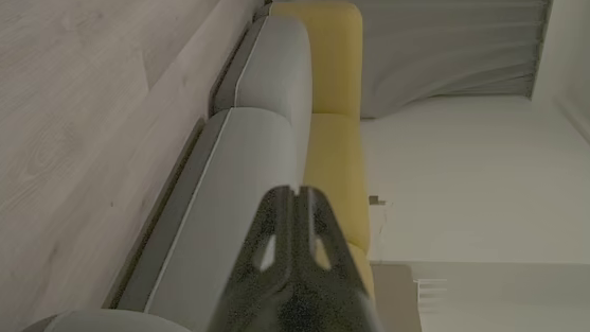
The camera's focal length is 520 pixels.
Which of the spot at 114,116 and the spot at 586,53 is at the front, depth-wise?
The spot at 114,116.

Which of the spot at 447,77 and the spot at 229,86 is at the front, depth-wise?
The spot at 229,86.

Which of the spot at 412,271 and the spot at 227,251 is at the front, depth-wise?
The spot at 227,251.

Could you estimate how far the spot at 537,160 is from the camera? Give it in m.
3.25 m.

